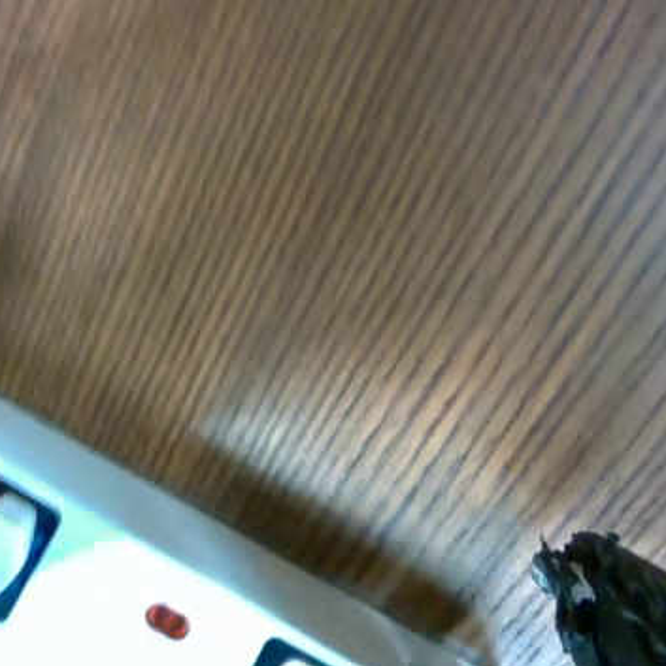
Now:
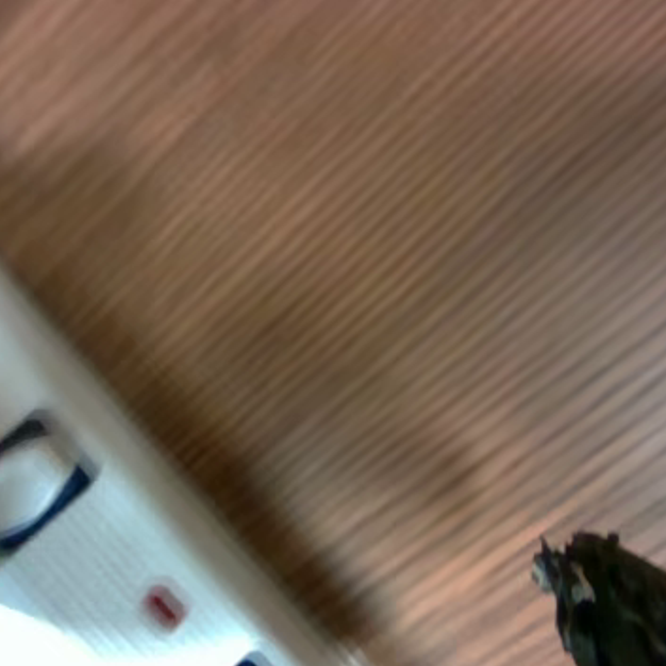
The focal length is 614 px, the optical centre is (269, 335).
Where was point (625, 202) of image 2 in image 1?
[477, 33]
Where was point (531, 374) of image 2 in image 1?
[455, 252]
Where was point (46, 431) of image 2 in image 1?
[0, 488]
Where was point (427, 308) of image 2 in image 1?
[322, 228]
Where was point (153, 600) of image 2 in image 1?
[157, 615]
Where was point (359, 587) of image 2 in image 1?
[376, 530]
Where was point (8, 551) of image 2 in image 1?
[8, 612]
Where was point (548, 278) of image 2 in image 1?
[430, 146]
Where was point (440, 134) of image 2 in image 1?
[260, 49]
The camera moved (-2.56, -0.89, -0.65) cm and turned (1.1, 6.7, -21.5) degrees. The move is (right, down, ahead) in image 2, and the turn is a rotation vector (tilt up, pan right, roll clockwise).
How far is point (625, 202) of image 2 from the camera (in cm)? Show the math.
Same point in image 1: (477, 33)
Lens distortion: small
Without the rotation = (477, 33) rotated by (-1.1, -6.7, 21.5) degrees = (488, 138)
Shift in x = 488 − 625 = -137 px
Pixels from centre = 488 − 269 = 219 px
Depth = (focal length × move right − pixels from centre × move ahead) ÷ shift = (614 × (-2.56) − 219 × (-0.65)) ÷ (-137) = (-1571.84 − (-142.35)) ÷ (-137) = -1429.49 ÷ (-137) = 10.4 cm
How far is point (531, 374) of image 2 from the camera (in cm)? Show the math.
Same point in image 1: (455, 252)
Lens distortion: small
Without the rotation = (455, 252) rotated by (-1.1, -6.7, 21.5) degrees = (395, 325)
Shift in x = 395 − 531 = -136 px
Pixels from centre = 395 − 269 = 126 px
Depth = (focal length × move right − pixels from centre × move ahead) ÷ shift = (614 × (-2.56) − 126 × (-0.65)) ÷ (-136) = (-1571.84 − (-81.9)) ÷ (-136) = -1489.94 ÷ (-136) = 11.0 cm
